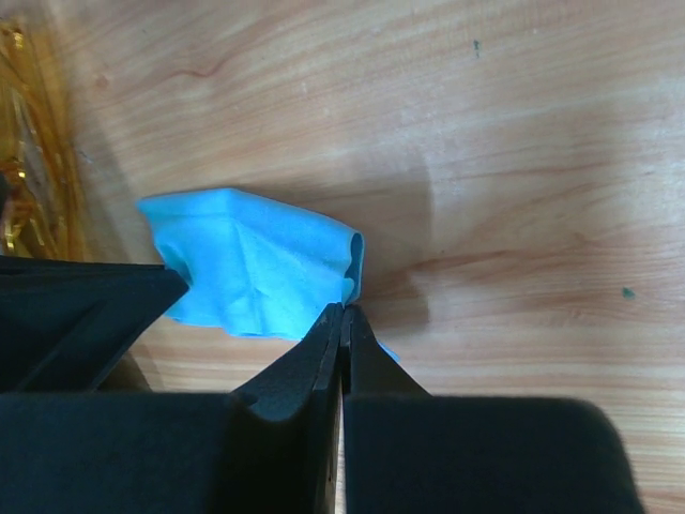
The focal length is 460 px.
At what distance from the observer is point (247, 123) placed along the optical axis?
170 millimetres

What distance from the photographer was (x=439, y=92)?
0.13m

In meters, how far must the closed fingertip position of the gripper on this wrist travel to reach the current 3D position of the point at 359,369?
0.06

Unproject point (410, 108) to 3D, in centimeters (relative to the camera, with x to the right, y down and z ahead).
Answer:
(2.1, -4.5, 13.8)

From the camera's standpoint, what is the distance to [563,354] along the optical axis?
0.15m

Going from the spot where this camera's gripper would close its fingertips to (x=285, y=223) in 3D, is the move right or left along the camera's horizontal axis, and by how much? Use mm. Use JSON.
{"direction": "left", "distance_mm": 22}

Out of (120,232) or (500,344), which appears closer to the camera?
(500,344)

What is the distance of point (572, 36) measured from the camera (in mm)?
111

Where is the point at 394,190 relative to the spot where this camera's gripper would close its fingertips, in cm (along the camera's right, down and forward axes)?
(1.6, -4.1, 0.3)

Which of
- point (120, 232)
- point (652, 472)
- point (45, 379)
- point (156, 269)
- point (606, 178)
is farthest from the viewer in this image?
point (120, 232)

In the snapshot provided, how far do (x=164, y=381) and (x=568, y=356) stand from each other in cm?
22.4

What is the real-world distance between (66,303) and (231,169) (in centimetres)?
8.2

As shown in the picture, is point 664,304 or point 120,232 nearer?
point 664,304

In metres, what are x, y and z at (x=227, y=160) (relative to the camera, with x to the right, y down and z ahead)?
(-0.045, -0.038, 0.182)

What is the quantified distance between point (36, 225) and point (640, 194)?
0.26 m

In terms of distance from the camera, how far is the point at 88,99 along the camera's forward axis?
8.14 inches

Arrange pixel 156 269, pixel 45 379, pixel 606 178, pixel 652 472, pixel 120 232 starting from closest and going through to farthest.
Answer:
pixel 606 178 < pixel 652 472 < pixel 45 379 < pixel 156 269 < pixel 120 232

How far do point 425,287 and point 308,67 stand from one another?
0.08 m

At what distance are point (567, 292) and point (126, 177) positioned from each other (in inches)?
7.54

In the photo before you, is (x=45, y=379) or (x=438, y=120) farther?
(x=45, y=379)

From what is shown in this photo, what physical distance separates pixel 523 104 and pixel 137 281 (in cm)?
16.4

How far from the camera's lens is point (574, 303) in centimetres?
13.7

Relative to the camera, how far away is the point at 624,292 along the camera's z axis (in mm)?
129

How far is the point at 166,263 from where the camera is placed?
8.40 inches

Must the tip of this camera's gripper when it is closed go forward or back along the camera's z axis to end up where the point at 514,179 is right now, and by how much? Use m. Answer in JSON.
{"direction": "back", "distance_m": 0.018}

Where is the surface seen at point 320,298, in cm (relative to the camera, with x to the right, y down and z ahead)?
(-0.8, 1.5, 17.0)

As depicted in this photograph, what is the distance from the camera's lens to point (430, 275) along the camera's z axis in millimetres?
158
